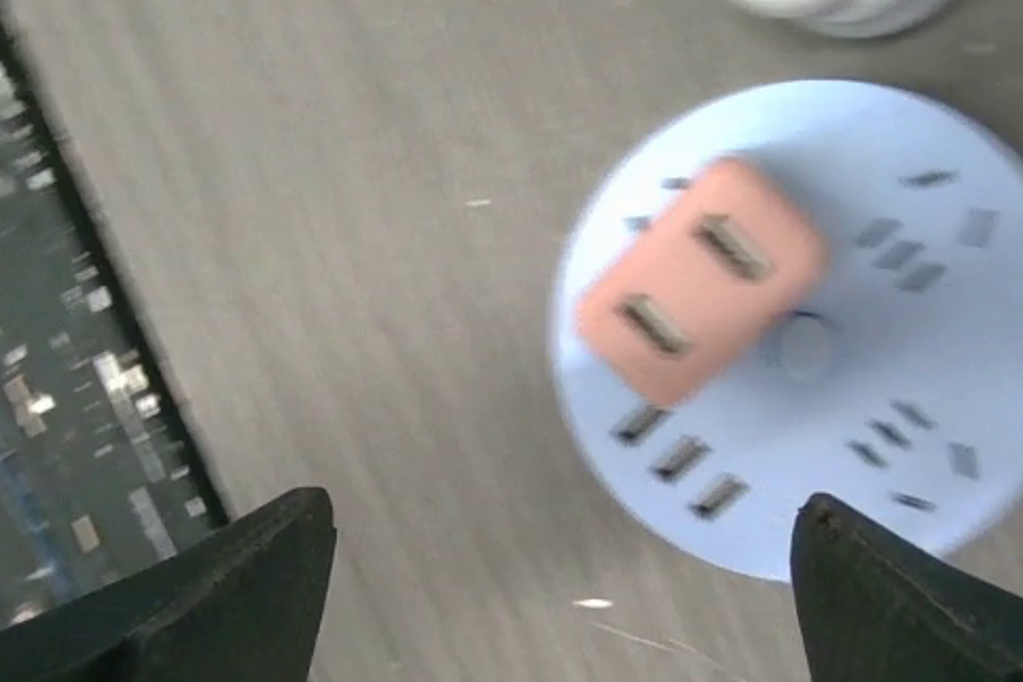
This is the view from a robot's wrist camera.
To bring the pink plug to the middle of the view, should the viewport pan left or right?
right
If the camera photo were rotated 360 degrees, which side of the round blue socket would the pink plug appear on: left or right?
left
